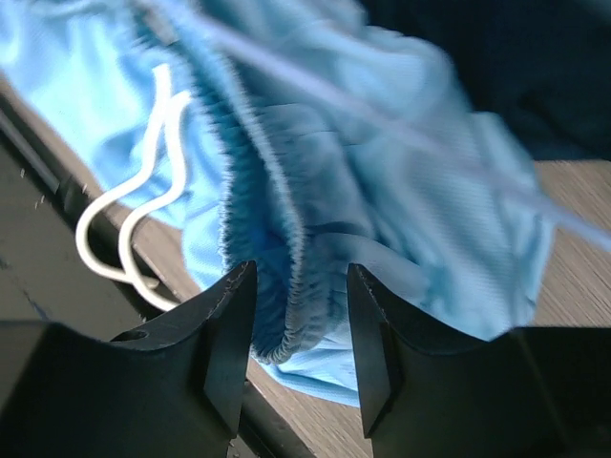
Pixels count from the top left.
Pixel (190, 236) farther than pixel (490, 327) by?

1.8 inches

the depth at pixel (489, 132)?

6.2 inches

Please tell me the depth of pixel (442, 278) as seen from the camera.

6.6 inches

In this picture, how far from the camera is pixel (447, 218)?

6.1 inches

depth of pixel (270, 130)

6.6 inches

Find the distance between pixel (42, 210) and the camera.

10.1 inches

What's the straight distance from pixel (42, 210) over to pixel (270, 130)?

7.5 inches

